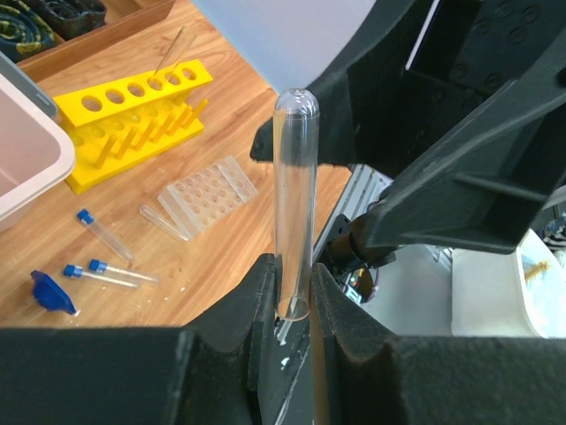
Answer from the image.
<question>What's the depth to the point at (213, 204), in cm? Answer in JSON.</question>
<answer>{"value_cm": 55.8}</answer>
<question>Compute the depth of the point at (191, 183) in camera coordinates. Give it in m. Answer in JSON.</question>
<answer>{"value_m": 0.551}</answer>
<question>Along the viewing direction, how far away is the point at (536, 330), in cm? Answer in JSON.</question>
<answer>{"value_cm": 70.2}</answer>
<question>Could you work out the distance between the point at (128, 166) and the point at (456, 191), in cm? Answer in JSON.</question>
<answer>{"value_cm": 48.8}</answer>
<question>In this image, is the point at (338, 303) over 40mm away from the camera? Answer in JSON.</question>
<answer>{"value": true}</answer>
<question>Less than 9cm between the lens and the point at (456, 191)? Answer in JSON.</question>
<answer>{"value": false}</answer>
